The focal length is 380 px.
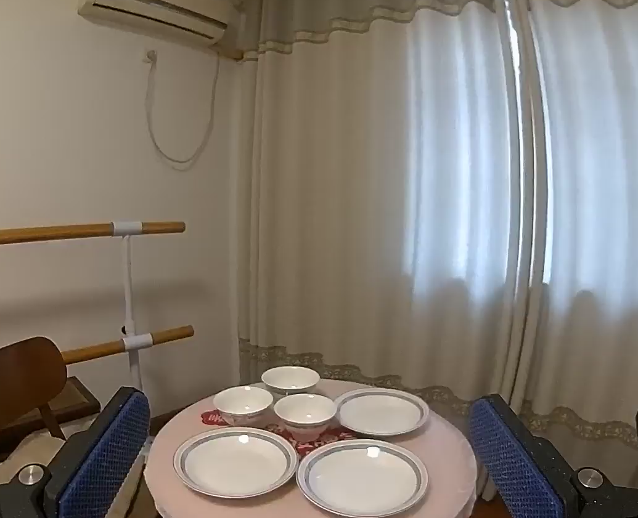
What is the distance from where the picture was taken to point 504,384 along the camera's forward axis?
1.327 meters

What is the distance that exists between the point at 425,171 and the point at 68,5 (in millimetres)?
2083

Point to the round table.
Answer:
(448, 494)

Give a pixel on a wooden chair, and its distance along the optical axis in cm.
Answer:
(4, 389), 82.1 cm

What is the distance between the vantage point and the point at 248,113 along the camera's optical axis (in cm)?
227.0

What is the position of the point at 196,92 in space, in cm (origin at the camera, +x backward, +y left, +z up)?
(-223.7, 76.2, 106.8)

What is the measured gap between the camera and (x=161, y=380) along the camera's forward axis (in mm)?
2094

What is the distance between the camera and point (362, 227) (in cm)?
173.9

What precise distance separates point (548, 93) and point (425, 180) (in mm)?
636

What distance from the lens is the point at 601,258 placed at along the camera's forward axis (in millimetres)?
1118

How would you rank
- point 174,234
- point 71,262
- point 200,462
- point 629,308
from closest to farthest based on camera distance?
1. point 200,462
2. point 629,308
3. point 71,262
4. point 174,234

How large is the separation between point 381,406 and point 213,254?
183.8cm

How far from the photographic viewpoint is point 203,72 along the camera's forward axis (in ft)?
7.424

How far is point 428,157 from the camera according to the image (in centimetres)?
151.1

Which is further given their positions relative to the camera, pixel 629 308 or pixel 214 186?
pixel 214 186

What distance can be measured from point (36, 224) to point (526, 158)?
83.49 inches

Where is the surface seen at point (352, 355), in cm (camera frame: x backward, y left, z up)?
(-180.6, -16.3, -45.7)

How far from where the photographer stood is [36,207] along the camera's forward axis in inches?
58.92

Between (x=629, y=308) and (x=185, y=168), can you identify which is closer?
(x=629, y=308)
